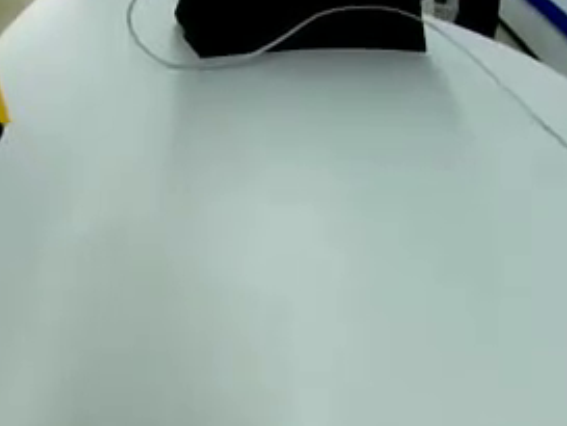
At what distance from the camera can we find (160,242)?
19.9 cm

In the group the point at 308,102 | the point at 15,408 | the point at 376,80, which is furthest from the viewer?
the point at 376,80

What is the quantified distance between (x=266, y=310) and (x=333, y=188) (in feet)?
0.290

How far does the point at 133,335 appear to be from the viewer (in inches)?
6.51

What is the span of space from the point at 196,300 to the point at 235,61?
0.209 m

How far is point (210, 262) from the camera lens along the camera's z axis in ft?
0.642

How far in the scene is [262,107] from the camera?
284mm

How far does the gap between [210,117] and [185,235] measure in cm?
9.7

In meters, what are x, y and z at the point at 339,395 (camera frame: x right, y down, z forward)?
(0.025, 0.072, 0.166)

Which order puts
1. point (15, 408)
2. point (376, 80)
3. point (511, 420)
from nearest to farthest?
1. point (15, 408)
2. point (511, 420)
3. point (376, 80)

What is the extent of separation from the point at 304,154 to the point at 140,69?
0.139m

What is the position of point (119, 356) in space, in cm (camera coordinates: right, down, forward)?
(-6.5, 5.6, 15.8)

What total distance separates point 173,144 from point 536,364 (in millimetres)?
233

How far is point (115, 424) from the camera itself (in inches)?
5.49

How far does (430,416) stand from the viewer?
16.8cm

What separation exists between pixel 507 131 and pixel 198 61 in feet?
0.840

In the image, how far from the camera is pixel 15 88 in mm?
274

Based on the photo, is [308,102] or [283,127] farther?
[308,102]

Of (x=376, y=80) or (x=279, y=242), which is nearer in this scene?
(x=279, y=242)

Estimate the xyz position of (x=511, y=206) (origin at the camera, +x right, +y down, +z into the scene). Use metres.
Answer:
(0.158, -0.015, 0.274)

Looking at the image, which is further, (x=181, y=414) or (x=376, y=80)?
(x=376, y=80)

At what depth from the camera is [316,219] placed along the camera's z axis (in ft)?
0.739

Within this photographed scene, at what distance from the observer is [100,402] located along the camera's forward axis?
0.472 feet
